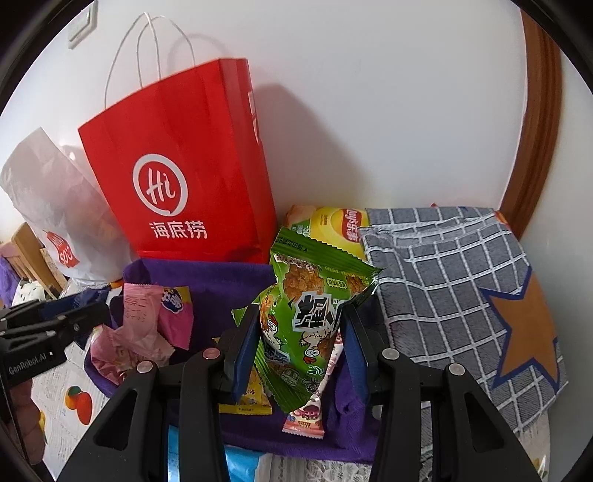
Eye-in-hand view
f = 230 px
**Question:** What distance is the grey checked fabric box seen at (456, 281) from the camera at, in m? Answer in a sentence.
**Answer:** I'd estimate 0.241 metres.

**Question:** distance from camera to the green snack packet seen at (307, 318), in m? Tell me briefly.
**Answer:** Looks like 0.094 metres.

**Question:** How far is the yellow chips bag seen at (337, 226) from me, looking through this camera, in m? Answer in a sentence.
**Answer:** It's roughly 0.310 metres from the lens.

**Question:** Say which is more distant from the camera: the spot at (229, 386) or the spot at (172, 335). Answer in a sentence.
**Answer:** I'd go with the spot at (172, 335).

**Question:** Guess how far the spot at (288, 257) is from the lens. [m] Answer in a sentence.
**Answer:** It's 0.096 metres away.

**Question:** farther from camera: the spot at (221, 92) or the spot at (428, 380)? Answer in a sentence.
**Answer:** The spot at (221, 92) is the more distant one.

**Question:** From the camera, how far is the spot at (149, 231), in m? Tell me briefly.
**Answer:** Looks like 0.270 metres.

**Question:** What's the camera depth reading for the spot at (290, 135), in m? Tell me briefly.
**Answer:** Approximately 0.292 metres.

